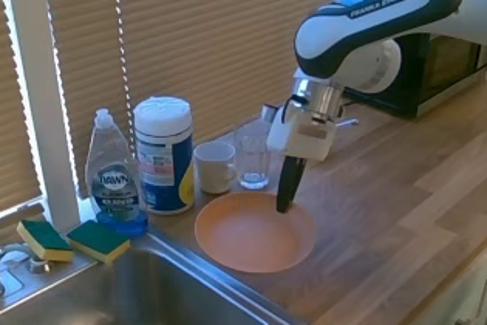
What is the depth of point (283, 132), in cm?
95.6
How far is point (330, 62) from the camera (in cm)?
86.7
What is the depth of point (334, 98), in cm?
100.7
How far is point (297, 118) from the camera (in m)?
0.97
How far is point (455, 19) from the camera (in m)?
0.77
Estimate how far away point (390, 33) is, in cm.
80.8
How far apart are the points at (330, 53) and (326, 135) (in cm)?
26.1
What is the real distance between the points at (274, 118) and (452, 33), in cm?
28.9
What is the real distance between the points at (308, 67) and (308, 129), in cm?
15.6
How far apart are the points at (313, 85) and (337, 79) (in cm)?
8.7
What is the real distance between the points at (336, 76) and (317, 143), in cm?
19.0
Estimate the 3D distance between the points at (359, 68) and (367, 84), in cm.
4.5
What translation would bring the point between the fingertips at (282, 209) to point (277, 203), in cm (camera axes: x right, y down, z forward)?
-0.8, -1.1, -0.5
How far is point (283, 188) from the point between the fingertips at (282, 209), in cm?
4.1
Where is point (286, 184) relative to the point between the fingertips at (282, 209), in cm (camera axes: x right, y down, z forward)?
0.6, -4.3, -2.0
